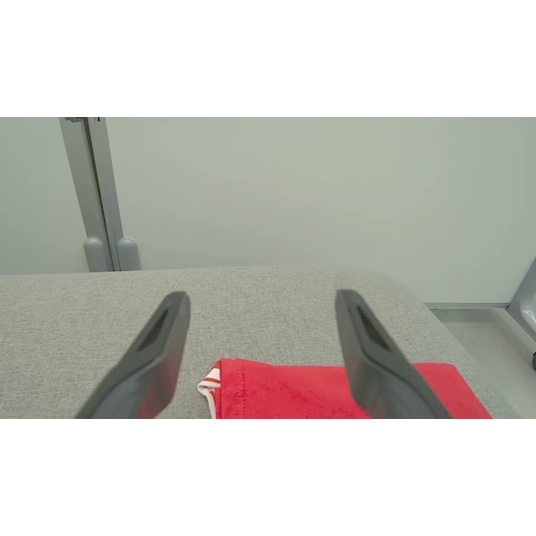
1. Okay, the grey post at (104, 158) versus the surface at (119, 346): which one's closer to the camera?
The surface at (119, 346).
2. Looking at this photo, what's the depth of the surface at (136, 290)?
Roughly 0.401 m.
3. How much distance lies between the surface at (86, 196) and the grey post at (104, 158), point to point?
Roughly 0.086 m.
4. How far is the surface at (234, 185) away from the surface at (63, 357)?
Roughly 0.489 m.
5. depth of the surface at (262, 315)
Roughly 0.382 m.
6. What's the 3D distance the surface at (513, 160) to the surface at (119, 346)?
Roughly 0.799 m.
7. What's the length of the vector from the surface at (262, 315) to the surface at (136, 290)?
Roughly 0.144 m.
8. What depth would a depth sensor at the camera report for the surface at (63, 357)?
Roughly 0.302 m.
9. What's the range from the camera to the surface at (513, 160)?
Roughly 0.745 m.
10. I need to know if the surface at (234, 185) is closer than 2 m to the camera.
Yes.
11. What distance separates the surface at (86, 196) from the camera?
Roughly 0.694 m.
